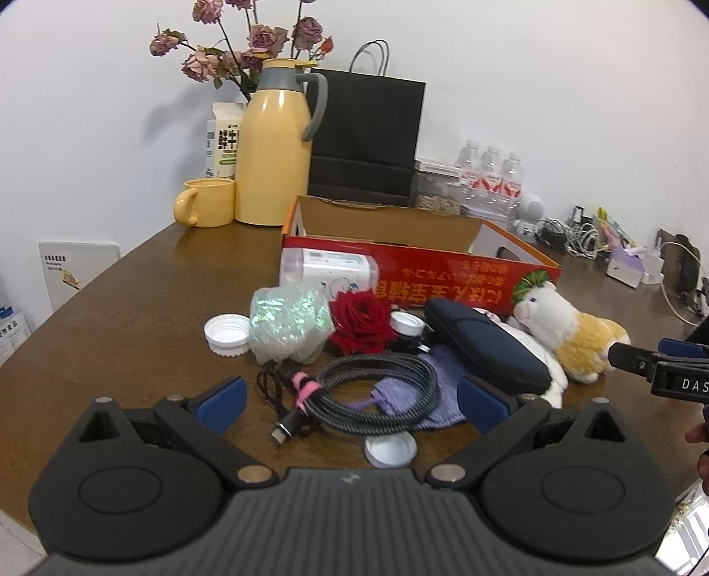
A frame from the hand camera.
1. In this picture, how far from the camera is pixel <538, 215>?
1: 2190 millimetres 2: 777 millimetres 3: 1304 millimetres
2: 777 millimetres
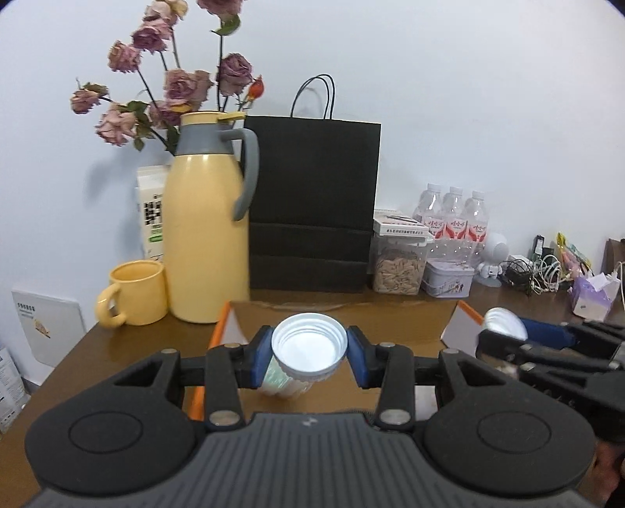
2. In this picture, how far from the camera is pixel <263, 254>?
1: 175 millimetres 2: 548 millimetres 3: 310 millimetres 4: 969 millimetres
2: 548 millimetres
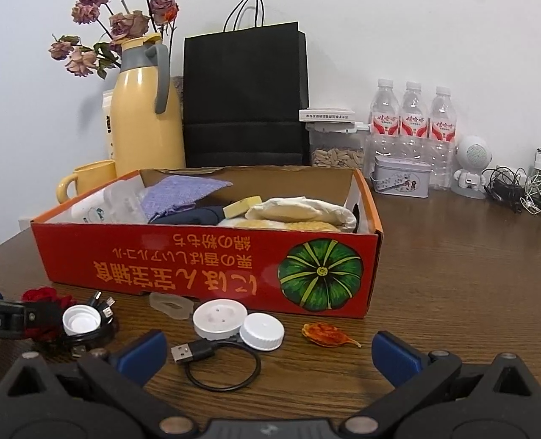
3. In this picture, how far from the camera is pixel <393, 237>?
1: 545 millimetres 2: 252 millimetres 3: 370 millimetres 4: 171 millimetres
3: 370 millimetres
